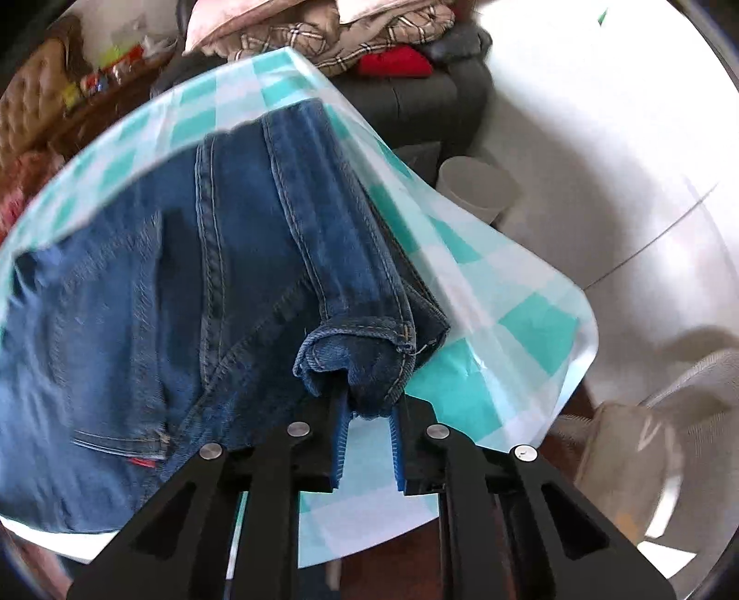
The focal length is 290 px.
Is the spot at (139, 358) at less than 47 mm from the camera? (Y/N) N
I'd like the distance from the camera to the bunched hem. Measure in mm. A rough figure will do. 101
Work out how far the spot at (453, 286) is from the camera's viewpoint. Measure in mm. A rough figure will do. 160
